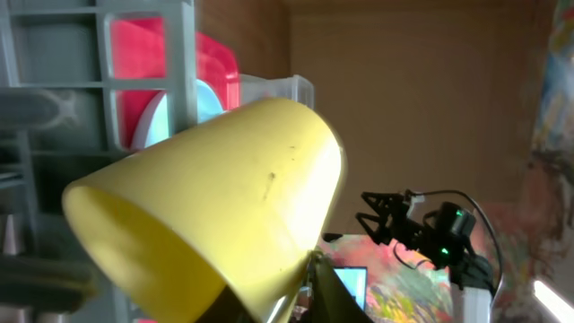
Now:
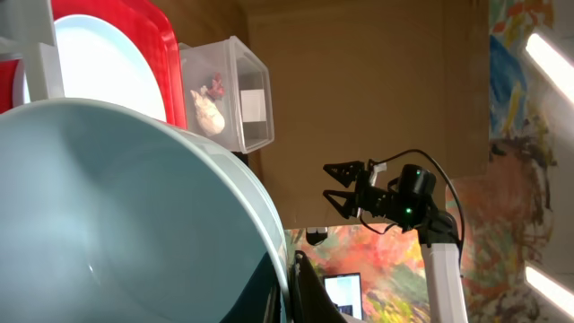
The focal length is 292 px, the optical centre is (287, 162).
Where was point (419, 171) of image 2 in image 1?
[459, 212]
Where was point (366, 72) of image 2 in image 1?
[408, 86]
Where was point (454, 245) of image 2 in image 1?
[487, 291]
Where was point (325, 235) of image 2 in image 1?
[340, 235]
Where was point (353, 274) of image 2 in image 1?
[360, 268]
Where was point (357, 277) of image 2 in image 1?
[364, 271]
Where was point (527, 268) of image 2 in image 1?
[537, 282]
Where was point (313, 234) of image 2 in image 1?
[330, 234]
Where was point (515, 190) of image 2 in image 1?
[537, 204]
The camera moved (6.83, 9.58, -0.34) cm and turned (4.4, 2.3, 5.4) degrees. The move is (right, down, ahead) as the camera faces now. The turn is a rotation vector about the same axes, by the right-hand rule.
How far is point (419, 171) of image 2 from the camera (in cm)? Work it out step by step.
Same point in image 1: (459, 212)
Lens distortion: small
Corrected for the turn = (459, 212) rotated by (-4.4, -2.3, -5.4) degrees = (451, 218)
Shift in y = 218 − 171 = 47 px
Pixels from centre = 218 − 162 = 56 px
Depth = (focal length × move down − pixels from centre × move ahead) ÷ shift = (292 × 9.58 − 56 × (-0.34)) ÷ 47 = (2797.36 − (-19.04)) ÷ 47 = 2816.4 ÷ 47 = 59.9 cm
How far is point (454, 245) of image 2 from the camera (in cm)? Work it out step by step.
Same point in image 1: (487, 291)
Lens distortion: small
Corrected for the turn = (487, 291) rotated by (-4.4, -2.3, -5.4) degrees = (489, 295)
Shift in y = 295 − 245 = 50 px
Pixels from centre = 295 − 162 = 133 px
Depth = (focal length × move down − pixels from centre × move ahead) ÷ shift = (292 × 9.58 − 133 × (-0.34)) ÷ 50 = (2797.36 − (-45.22)) ÷ 50 = 2842.58 ÷ 50 = 56.9 cm
